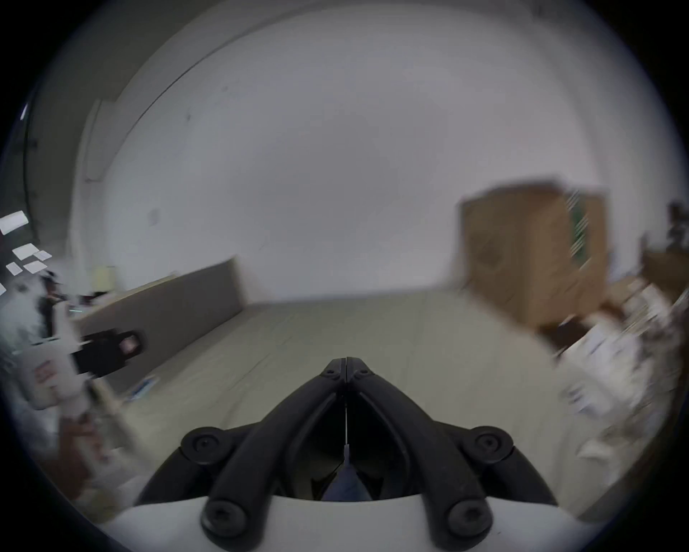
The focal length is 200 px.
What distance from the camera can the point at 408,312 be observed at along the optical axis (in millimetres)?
792

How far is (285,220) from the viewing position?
1.231m

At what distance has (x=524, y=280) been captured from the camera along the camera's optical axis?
20.75 inches

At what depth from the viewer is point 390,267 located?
1.152 m

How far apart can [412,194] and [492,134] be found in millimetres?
648

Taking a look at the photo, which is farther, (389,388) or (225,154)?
(225,154)

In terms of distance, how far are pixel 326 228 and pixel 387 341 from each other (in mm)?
781

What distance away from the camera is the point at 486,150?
32.12 inches

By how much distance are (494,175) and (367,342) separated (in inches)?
43.83

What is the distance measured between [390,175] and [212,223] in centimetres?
137.9

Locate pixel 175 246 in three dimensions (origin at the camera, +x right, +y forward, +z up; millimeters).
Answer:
(-1720, 1592, 306)

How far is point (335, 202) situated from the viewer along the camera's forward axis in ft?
3.680

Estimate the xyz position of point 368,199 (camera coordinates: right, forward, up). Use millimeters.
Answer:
(134, 1073, 427)

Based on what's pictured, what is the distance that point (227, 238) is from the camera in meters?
1.387

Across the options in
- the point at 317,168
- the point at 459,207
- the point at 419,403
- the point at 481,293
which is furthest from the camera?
the point at 317,168

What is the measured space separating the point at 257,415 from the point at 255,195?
1.280 meters

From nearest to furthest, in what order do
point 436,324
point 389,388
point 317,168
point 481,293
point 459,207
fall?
1. point 389,388
2. point 436,324
3. point 481,293
4. point 459,207
5. point 317,168

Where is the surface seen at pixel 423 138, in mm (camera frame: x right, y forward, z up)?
(434, 899, 755)

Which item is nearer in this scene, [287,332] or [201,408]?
[201,408]

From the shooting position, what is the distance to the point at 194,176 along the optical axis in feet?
4.312

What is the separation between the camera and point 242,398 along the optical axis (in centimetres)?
46.4

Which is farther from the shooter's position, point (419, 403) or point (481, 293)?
point (481, 293)

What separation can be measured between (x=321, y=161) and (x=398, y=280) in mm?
837
